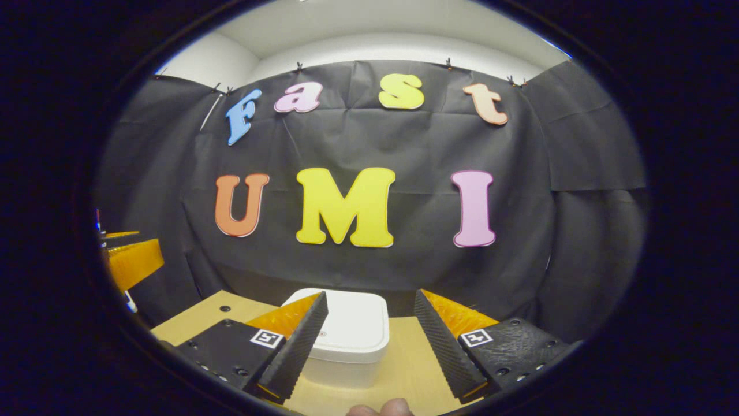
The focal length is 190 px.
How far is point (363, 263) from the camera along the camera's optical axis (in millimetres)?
609

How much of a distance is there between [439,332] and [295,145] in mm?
742

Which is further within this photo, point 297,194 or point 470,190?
point 297,194

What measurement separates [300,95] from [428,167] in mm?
670

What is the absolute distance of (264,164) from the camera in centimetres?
62.3

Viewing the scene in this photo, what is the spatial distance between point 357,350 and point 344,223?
18.17 inches

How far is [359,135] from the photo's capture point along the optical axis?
2.050 feet

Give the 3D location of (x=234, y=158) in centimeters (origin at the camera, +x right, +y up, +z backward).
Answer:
(-61.9, 29.1, -62.3)

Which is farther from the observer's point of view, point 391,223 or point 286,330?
point 391,223

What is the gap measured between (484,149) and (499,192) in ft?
0.618

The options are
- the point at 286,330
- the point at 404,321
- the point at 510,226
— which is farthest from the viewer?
the point at 404,321

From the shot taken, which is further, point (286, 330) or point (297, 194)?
point (297, 194)

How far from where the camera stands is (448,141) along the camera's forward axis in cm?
58.8

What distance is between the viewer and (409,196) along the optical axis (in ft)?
1.987

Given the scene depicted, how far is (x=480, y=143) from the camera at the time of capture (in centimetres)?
55.7

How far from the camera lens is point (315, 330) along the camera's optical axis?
0.333 ft

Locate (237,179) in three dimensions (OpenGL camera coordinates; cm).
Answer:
(-57.0, 17.2, -62.2)

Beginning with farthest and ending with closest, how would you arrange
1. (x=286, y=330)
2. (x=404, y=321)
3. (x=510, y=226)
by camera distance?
(x=404, y=321) → (x=510, y=226) → (x=286, y=330)

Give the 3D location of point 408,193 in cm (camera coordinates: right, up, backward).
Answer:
(12.5, 8.4, -60.6)

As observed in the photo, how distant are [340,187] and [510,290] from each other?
0.835 metres

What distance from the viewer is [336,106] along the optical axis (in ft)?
2.058

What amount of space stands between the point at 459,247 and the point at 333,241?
1.421 ft

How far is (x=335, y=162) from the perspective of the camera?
24.47 inches
